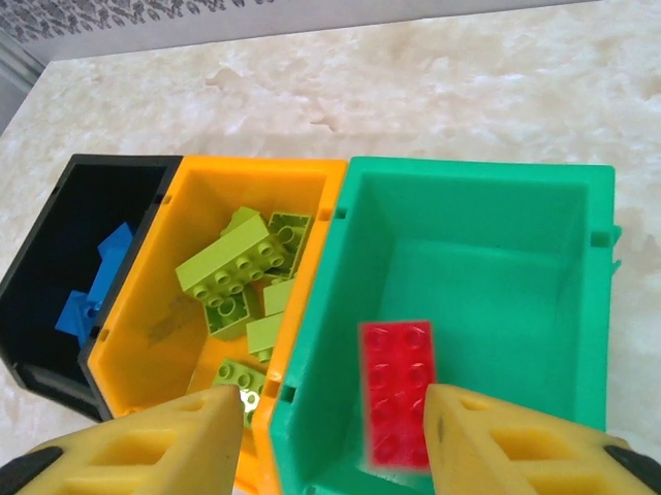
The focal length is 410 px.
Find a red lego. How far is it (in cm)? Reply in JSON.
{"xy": [398, 350], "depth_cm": 18.8}
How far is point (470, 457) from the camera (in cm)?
6.5
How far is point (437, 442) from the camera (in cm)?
8.3
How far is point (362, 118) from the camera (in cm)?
33.2
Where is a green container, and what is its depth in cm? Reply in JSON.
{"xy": [494, 252], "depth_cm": 24.5}
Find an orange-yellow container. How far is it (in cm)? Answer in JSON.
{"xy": [155, 355], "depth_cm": 25.6}
